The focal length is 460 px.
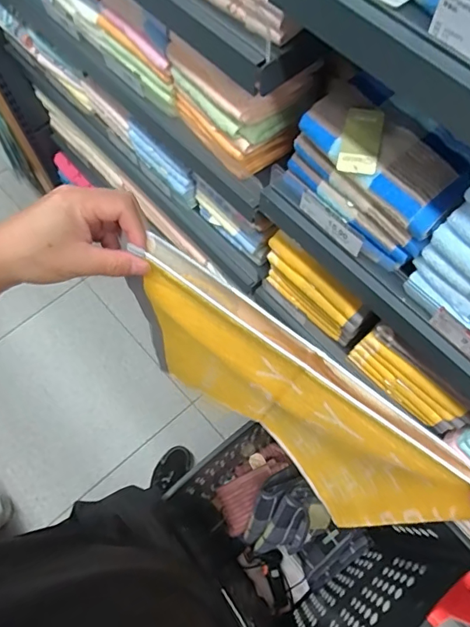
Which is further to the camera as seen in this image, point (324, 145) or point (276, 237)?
point (276, 237)

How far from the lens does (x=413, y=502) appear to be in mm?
426

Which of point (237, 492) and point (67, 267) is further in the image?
point (237, 492)

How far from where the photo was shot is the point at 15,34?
4.003ft

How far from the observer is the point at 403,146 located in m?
0.52

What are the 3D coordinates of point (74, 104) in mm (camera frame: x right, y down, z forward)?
(-382, -493, 1175)

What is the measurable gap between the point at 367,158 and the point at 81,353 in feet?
4.80

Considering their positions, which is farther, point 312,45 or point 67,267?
point 312,45

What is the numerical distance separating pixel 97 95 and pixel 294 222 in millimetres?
657

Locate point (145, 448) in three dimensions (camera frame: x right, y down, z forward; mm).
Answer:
(-301, 462, 1540)

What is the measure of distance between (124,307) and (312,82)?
1276mm

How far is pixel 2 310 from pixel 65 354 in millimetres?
272

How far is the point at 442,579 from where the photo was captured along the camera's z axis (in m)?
0.78

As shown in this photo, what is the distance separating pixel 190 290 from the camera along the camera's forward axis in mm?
390

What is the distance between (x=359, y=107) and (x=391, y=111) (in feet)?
0.13

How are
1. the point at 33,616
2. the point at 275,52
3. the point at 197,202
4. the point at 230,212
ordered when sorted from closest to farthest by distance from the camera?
the point at 33,616 → the point at 275,52 → the point at 230,212 → the point at 197,202

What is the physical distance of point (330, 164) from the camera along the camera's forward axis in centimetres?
54.8

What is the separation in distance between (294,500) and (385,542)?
0.929 feet

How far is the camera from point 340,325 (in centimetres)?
75.7

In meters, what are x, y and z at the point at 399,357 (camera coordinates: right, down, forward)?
(0.248, 0.068, 0.689)

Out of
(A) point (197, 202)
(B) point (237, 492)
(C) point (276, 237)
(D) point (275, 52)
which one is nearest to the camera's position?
(D) point (275, 52)

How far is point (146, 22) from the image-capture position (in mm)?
699

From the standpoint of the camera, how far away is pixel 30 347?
1.75 metres
